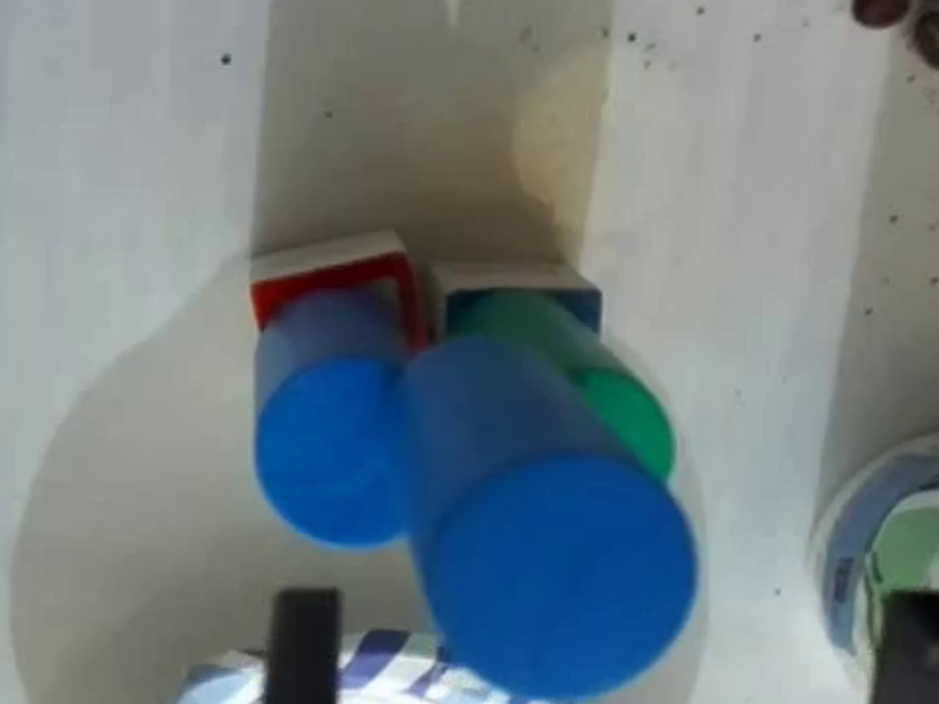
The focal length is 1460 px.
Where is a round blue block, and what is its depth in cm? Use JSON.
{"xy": [552, 542], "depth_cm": 15.2}
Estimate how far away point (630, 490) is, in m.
0.151
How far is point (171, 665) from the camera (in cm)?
31.9
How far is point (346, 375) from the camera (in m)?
0.207
